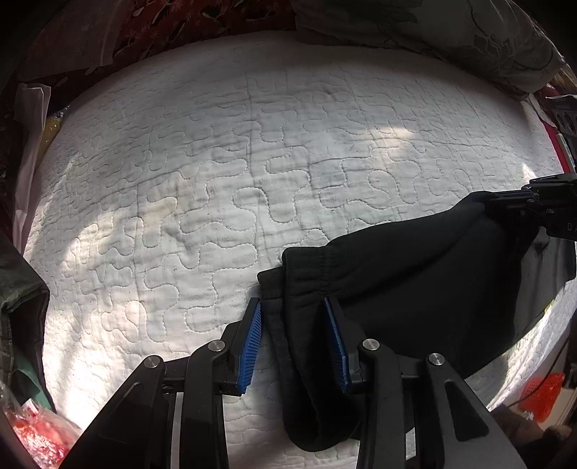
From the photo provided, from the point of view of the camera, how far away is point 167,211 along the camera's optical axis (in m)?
0.145

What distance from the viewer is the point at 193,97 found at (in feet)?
0.561

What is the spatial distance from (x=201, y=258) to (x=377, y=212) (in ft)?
0.400

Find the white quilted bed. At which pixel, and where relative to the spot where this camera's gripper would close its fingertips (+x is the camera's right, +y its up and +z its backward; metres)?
(252, 180), offset (-0.024, 0.079, -0.018)

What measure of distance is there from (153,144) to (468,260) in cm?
27.7

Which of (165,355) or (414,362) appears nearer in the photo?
(414,362)

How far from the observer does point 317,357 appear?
0.368 ft

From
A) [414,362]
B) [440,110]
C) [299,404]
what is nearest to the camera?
[414,362]

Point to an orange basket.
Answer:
(541, 389)

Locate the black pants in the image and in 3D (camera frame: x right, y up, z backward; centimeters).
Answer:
[414, 281], at (8.3, -2.5, -12.8)

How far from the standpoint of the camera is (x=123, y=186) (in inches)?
5.99

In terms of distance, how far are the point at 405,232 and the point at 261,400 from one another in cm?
14.4

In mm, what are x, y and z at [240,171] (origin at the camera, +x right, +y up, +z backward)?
(-33, 51, -150)

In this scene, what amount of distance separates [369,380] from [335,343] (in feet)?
0.079

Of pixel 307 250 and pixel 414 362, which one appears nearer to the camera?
pixel 414 362

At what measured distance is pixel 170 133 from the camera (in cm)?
16.1

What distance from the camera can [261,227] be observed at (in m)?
0.141

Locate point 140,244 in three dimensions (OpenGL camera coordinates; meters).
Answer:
(-0.110, 0.000, -0.140)

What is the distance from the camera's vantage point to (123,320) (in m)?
0.127

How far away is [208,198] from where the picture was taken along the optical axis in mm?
145

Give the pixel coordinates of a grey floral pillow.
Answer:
(450,32)
